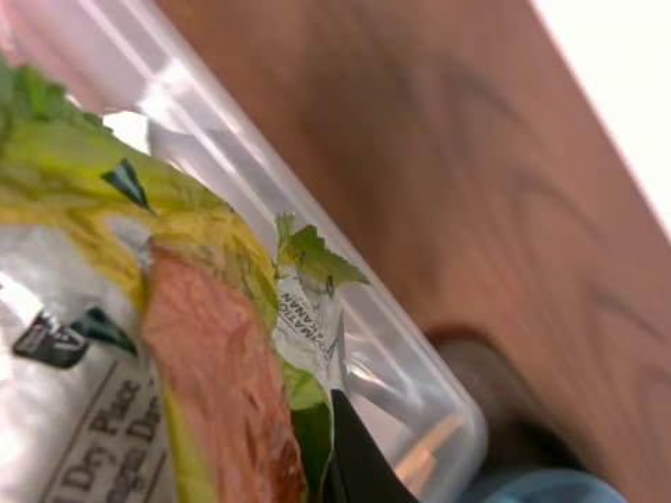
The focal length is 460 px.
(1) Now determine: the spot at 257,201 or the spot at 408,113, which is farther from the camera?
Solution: the spot at 408,113
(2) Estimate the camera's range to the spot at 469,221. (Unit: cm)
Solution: about 31.4 centimeters
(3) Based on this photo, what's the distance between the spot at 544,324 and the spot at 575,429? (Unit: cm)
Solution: about 8.8 centimeters
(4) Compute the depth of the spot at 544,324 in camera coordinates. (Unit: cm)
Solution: about 34.2 centimeters
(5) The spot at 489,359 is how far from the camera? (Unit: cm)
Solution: about 31.4 centimeters
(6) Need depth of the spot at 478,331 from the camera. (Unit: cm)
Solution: about 31.6 centimeters
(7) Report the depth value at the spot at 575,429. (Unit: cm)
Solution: about 35.5 centimeters
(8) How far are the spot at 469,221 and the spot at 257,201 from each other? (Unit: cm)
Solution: about 14.7 centimeters
